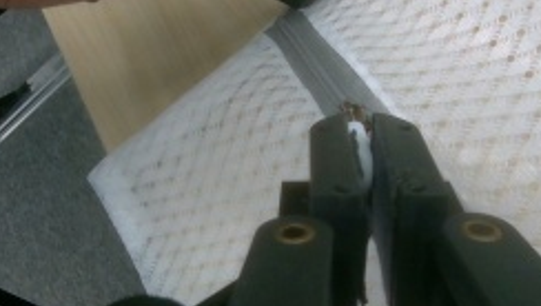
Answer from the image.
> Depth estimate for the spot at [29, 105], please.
Roughly 1.158 m
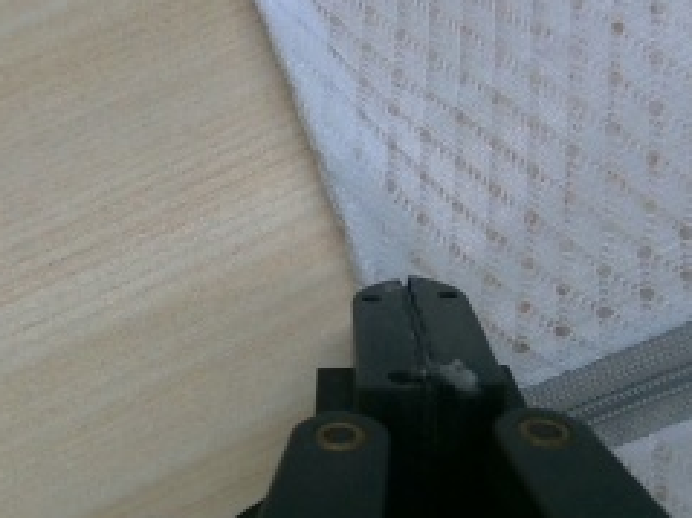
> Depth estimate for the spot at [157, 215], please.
Roughly 0.122 m
